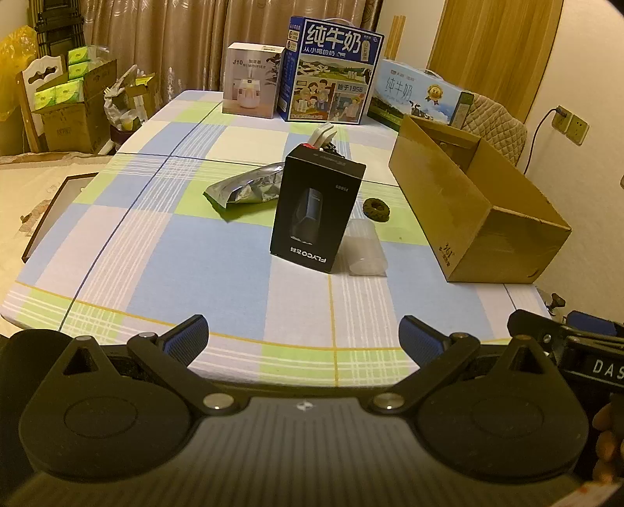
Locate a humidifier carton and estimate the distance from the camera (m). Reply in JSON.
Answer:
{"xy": [251, 79], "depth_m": 0.625}

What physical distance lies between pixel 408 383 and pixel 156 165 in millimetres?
539

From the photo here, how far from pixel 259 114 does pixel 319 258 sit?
517 mm

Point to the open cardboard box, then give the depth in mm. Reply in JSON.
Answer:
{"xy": [479, 218], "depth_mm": 312}

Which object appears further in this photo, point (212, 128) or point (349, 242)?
point (212, 128)

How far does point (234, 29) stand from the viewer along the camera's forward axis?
1.26 meters

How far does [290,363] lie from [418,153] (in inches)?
16.43

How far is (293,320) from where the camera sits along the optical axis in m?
0.30

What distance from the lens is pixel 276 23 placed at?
1292mm

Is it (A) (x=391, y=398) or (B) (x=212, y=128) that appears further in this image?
(B) (x=212, y=128)

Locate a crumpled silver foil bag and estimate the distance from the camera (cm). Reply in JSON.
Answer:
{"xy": [245, 187], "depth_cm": 39.9}

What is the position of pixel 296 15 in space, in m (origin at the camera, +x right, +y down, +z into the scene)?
(-0.047, -1.322, 1.269)

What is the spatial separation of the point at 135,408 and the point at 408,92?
90.0 centimetres

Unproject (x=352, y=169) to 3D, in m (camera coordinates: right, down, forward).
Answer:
(0.050, -0.081, 0.292)

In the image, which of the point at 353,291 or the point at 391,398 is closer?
the point at 391,398

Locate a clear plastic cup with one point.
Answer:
(366, 249)

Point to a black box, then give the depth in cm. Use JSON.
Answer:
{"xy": [318, 210], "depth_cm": 30.9}

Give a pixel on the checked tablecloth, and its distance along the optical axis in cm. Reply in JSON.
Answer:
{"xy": [116, 242], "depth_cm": 32.8}

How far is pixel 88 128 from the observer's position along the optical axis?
35.96 inches

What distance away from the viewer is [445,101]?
0.65 meters

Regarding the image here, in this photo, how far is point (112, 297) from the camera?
27.0cm

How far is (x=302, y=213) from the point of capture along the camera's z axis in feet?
1.04

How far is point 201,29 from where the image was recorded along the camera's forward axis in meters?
1.26
